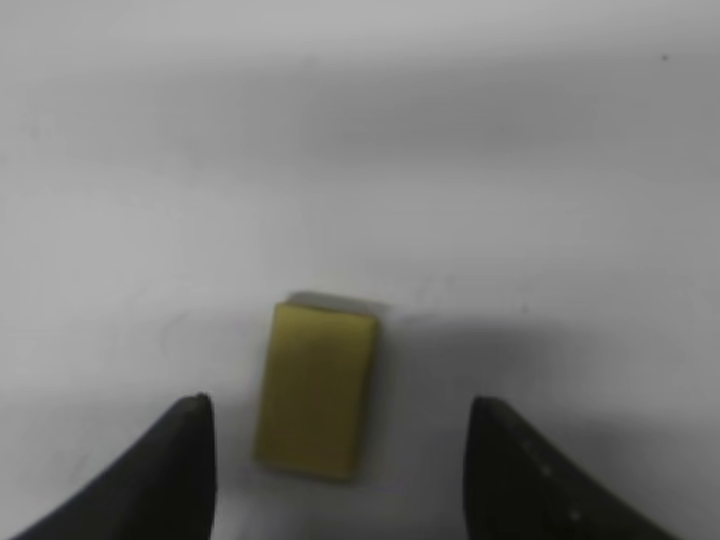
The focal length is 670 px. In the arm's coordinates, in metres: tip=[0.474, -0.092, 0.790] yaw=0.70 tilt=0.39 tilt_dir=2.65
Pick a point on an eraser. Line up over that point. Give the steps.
Eraser: pixel (316, 390)
Where the gripper would land: (343, 427)
Gap right in the image ≈ -0.006 m
Gap up in the image ≈ 0.007 m
Image right, in the arm's axes = (cos(yaw), sin(yaw)) = (cos(0.70), sin(0.70)) = (0.765, 0.644)
Image up, in the arm's axes = (-sin(yaw), cos(yaw)) = (-0.644, 0.765)
Move = gap right × image right + gap up × image up = -0.006 × (0.765, 0.644) + 0.007 × (-0.644, 0.765) = (-0.009, 0.001) m
New position = tip + move = (0.474, -0.092) + (-0.009, 0.001) = (0.465, -0.091) m
Distance to move = √((-0.009)² + 0.001²) = 0.009 m
Already lined up (within 0.02 m)? 0.009 < 0.02, so yes
